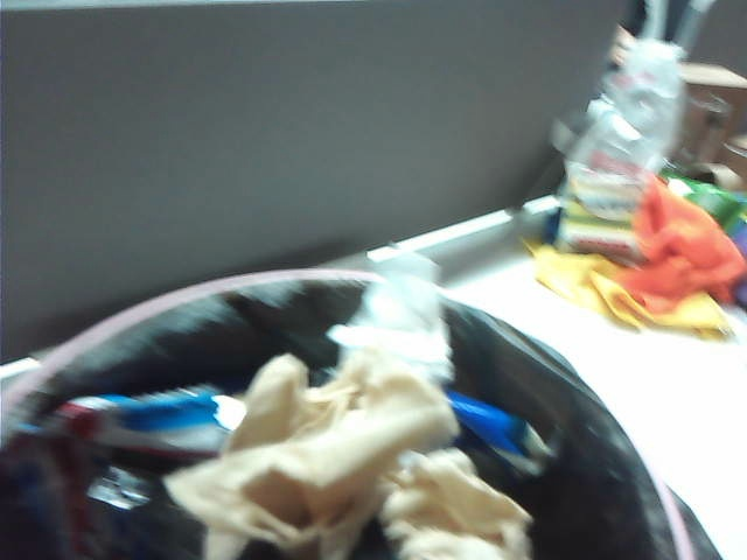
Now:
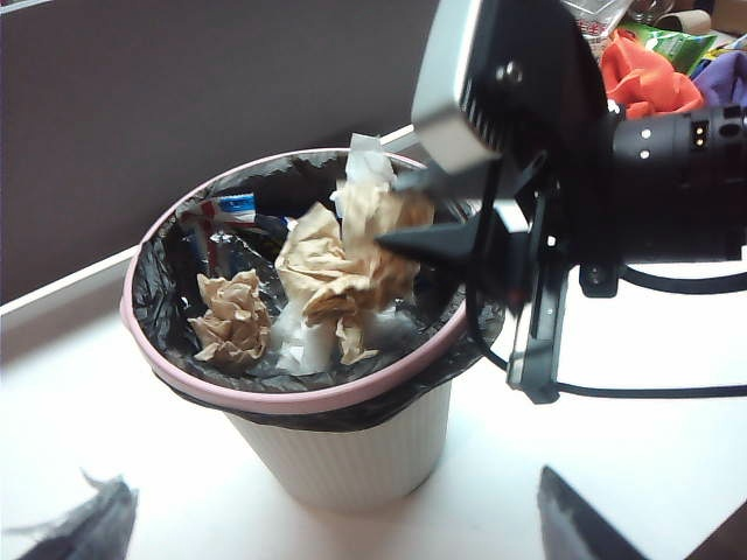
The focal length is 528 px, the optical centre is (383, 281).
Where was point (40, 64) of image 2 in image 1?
out of view
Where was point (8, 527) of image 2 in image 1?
out of view
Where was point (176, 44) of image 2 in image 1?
[113, 98]
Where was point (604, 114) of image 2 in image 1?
moved
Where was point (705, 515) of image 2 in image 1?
out of view
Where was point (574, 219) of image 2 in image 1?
moved
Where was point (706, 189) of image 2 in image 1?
moved
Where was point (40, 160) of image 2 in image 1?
out of view
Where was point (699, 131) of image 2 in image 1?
moved
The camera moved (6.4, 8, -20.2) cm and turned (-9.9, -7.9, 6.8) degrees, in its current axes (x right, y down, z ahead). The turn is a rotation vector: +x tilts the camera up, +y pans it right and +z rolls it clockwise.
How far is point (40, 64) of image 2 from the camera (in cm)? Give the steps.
Match in image 1: out of view, so can't triangulate
Depth ≈ 57.6 cm
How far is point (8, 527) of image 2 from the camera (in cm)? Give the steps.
Match in image 1: out of view, so can't triangulate
Depth ≈ 53.2 cm
